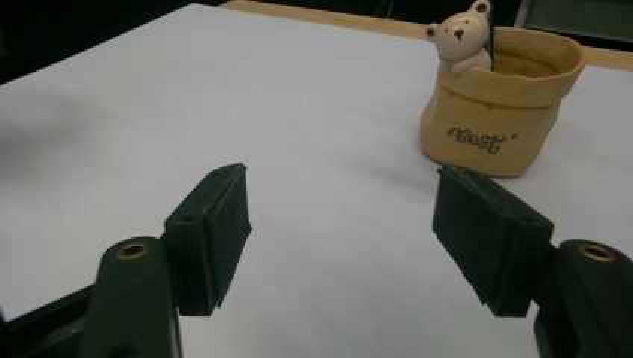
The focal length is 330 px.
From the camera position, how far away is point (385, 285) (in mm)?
180

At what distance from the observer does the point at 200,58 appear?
1.384 ft

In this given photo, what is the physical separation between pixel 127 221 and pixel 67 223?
4.9 centimetres

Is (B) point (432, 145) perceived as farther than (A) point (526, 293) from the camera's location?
Yes

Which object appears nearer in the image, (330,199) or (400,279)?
(400,279)

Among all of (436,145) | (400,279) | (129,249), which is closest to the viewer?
(129,249)

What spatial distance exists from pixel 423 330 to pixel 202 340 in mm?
114

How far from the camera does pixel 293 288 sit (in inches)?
7.29

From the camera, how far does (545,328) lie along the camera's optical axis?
0.064 metres

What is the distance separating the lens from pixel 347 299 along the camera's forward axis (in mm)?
177

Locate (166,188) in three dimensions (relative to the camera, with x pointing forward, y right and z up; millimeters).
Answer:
(256, -118, -8)

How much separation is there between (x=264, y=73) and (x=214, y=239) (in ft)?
1.090

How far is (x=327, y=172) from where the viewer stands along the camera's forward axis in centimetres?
24.9

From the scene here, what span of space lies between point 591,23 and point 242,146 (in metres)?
1.621

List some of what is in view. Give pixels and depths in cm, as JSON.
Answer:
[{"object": "pot", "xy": [499, 112], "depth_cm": 18.9}]

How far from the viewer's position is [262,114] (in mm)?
316

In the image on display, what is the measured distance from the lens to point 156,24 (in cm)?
53.4

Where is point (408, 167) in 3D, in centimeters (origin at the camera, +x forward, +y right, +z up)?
(24.3, 6.9, 0.8)
